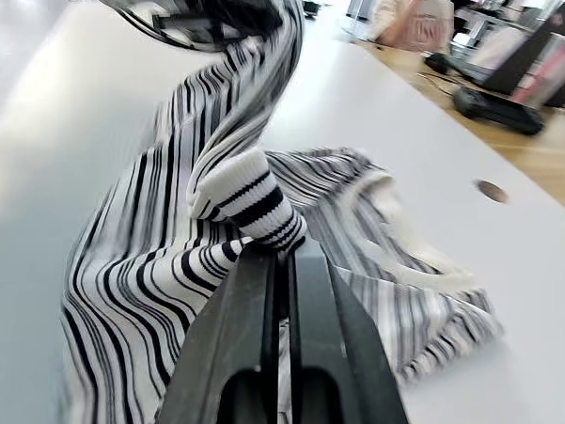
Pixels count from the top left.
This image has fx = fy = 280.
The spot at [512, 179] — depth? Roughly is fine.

About 0.42 m from the camera.

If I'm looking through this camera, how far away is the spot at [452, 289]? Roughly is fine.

Close to 0.23 m.

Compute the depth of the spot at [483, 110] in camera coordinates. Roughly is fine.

0.60 m.

